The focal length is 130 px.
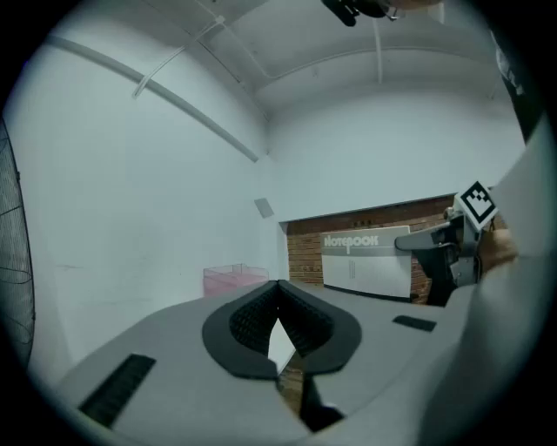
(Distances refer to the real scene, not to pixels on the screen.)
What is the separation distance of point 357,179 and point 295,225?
0.749 m

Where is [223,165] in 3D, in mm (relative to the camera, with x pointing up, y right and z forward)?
(442, -435, 958)

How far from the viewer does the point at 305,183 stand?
1.235 meters

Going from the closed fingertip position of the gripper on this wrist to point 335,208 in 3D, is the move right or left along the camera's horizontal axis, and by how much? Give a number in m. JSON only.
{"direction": "right", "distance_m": 0.495}

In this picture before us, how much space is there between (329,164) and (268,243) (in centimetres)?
97.7

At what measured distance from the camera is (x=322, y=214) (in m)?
1.131

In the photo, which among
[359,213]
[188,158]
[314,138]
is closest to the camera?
[188,158]

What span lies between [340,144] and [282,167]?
25.77 inches

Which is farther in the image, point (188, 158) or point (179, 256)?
point (188, 158)

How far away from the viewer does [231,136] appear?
0.988 m

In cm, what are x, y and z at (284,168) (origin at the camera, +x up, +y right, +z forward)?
(57.4, 6.9, 136.7)

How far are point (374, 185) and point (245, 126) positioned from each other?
1.360 m

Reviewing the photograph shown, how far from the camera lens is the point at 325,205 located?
1127 millimetres

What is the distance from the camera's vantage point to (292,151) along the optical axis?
4.423ft

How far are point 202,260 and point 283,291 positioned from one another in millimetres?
792

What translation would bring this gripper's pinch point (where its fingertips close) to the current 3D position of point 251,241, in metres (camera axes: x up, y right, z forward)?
(-0.131, -0.240, 1.045)

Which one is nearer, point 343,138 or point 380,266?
point 380,266

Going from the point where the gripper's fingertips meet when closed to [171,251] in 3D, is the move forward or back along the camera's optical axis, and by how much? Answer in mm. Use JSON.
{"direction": "forward", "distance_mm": 451}

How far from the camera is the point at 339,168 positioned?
110.7 centimetres

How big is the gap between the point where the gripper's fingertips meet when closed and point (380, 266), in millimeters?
224

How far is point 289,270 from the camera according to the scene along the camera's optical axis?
4.403ft

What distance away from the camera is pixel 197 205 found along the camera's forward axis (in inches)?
29.15

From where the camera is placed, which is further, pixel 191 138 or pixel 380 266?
pixel 191 138

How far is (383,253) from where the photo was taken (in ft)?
0.701

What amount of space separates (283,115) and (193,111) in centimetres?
124.4

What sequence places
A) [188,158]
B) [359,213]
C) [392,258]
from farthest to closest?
[359,213], [188,158], [392,258]

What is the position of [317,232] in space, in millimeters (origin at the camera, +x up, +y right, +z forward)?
(-109, 392, 1270)
